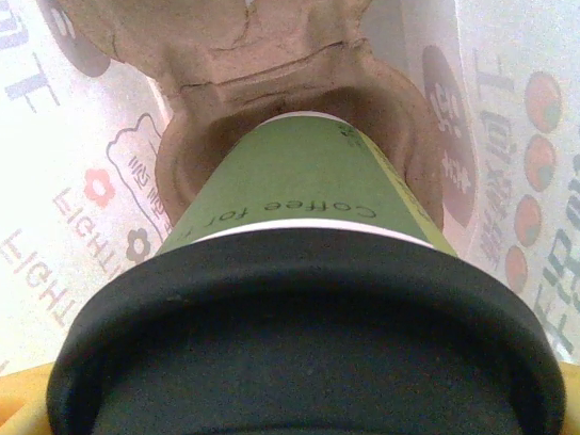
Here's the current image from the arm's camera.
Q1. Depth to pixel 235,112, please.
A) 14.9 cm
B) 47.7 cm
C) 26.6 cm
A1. A

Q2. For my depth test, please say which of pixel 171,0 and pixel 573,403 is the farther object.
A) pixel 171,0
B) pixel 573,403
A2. A

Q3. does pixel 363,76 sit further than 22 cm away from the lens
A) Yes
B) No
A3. B

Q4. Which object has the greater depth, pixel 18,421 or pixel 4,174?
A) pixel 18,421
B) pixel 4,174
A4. B

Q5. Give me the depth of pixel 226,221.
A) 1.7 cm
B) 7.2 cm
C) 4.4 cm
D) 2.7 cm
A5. B

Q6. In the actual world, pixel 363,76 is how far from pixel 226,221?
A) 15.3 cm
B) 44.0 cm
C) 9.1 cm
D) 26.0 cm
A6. C

